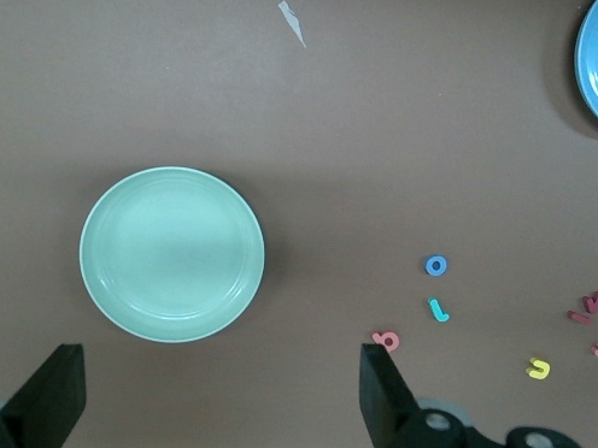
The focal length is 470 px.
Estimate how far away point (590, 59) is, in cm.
51.8
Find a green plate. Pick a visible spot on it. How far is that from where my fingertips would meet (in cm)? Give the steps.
Where the fingertips would meet: pixel (224, 353), depth ~ 16.4 cm
Green plate: pixel (173, 255), depth ~ 52.9 cm
Ahead = object depth - fingertip depth = 52.9 - 16.4 = 36.5 cm
Right of the fingertips ~ -8.0 cm
Down from the fingertips ~ 2.7 cm
Total distance = sqrt(ahead**2 + right**2 + down**2) = sqrt(36.5**2 + (-8.0)**2 + 2.7**2) = 37.5 cm
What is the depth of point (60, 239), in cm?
52.0
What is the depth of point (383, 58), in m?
0.517
